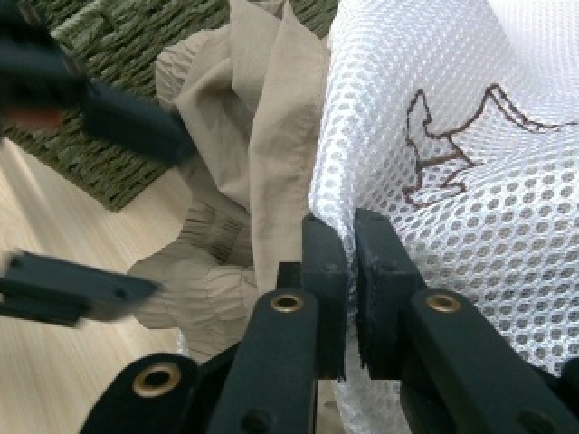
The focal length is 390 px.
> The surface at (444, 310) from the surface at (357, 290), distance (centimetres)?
About 2.4 cm apart.
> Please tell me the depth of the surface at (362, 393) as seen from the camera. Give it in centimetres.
It's roughly 9.7 cm from the lens.
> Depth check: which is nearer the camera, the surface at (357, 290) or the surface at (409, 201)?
The closer one is the surface at (357, 290).
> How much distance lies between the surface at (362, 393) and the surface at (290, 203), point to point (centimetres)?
About 6.6 cm apart.
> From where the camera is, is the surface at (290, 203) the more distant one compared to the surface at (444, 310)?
Yes
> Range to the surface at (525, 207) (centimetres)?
Estimated at 10.5 cm.
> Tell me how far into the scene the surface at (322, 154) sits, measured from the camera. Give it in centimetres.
About 10.5 cm.
